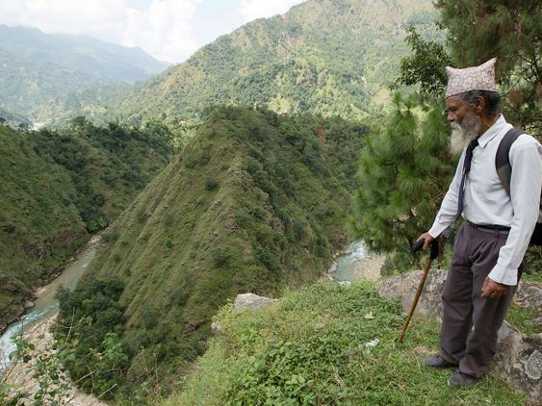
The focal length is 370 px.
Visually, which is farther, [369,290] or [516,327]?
[369,290]

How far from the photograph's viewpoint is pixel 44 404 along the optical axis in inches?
127

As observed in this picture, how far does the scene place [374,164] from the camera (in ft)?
26.1

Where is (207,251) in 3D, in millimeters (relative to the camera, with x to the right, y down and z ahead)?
(-4032, 3092, 23561)

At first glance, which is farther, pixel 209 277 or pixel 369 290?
pixel 209 277

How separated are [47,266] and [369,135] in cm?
3957

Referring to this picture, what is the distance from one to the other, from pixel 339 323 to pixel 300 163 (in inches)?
1648

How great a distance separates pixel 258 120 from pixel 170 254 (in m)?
22.4

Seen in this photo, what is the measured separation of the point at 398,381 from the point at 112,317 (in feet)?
80.6

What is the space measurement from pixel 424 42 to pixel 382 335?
6495 millimetres

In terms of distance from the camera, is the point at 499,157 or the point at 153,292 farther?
the point at 153,292

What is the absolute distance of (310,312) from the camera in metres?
4.34

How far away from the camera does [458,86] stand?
7.39 ft

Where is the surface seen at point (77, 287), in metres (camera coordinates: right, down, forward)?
(-15.12, 6.59, 29.13)

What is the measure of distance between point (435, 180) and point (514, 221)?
5307 millimetres

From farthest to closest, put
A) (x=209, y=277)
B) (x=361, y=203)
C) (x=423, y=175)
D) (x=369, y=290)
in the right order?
(x=209, y=277), (x=361, y=203), (x=423, y=175), (x=369, y=290)

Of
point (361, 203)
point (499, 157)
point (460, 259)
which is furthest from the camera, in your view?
point (361, 203)

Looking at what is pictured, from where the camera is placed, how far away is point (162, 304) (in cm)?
2214

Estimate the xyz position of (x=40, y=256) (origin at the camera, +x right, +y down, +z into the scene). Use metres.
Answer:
(-23.51, 5.47, 38.16)

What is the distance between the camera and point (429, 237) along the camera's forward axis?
111 inches

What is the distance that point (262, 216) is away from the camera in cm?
2850

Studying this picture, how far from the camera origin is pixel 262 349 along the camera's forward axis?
3378 millimetres

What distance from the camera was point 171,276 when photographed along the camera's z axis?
2394cm
